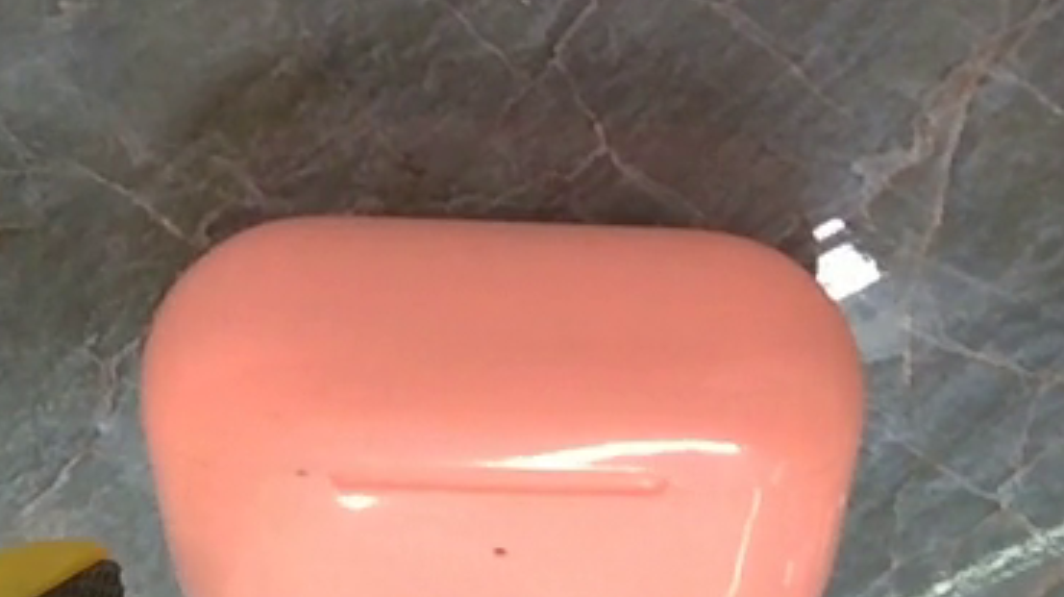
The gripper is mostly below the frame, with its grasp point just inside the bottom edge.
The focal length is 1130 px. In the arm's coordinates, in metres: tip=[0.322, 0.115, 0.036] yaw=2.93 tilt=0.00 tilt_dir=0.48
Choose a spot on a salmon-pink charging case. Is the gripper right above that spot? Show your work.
Salmon-pink charging case: at (503, 454)
Going straight down, the gripper lands at: (641, 586)
Gap right in the picture ~ -0.011 m
Gap up in the picture ~ 0.014 m
Picture right, in the arm's axes = (cos(yaw), sin(yaw)) = (cos(2.93), sin(2.93)) = (-0.978, 0.210)
Picture up, in the arm's axes = (-sin(yaw), cos(yaw)) = (-0.210, -0.978)
Move = gap right * picture right + gap up * picture up = -0.011 * (-0.978, 0.210) + 0.014 * (-0.210, -0.978) = (0.008, -0.016) m
New position = tip + move = (0.322, 0.115) + (0.008, -0.016) = (0.330, 0.099) m
Distance to move = sqrt(0.008**2 + (-0.016)**2) = 0.018 m
Lined up (within 0.02 m)? 0.018 < 0.02, so yes
